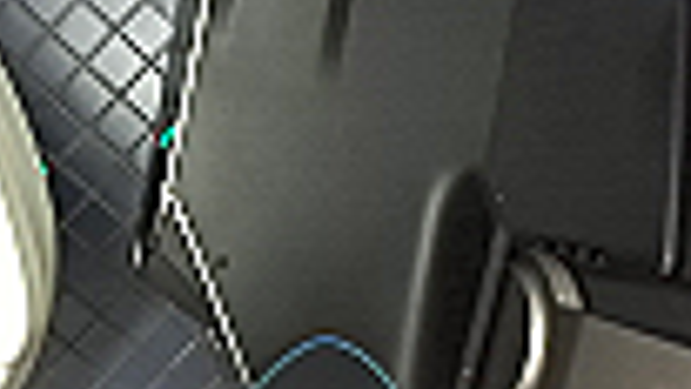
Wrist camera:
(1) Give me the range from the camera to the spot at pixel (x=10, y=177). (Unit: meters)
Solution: 0.25 meters, roughly.
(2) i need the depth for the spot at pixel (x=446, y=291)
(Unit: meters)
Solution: Around 0.44 meters.
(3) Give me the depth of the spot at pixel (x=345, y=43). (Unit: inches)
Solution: That's 18 inches.
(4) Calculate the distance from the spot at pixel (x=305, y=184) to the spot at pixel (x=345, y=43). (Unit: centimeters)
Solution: Just about 11 centimeters.
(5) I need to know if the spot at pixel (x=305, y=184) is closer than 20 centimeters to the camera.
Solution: no
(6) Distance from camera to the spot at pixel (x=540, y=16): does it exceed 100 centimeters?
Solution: no
